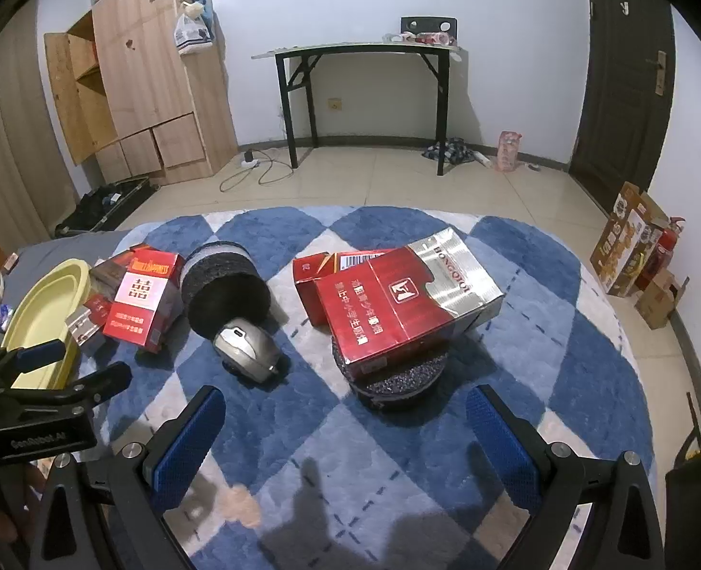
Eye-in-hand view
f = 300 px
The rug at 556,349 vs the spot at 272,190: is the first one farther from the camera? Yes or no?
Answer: no
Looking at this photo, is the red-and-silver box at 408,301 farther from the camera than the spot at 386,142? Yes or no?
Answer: no
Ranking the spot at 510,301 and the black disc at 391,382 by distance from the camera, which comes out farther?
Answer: the spot at 510,301
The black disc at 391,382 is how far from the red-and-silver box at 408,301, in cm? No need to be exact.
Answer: 4 centimeters
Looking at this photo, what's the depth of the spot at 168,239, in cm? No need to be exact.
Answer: 34 centimeters
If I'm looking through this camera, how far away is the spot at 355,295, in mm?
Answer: 153 millimeters
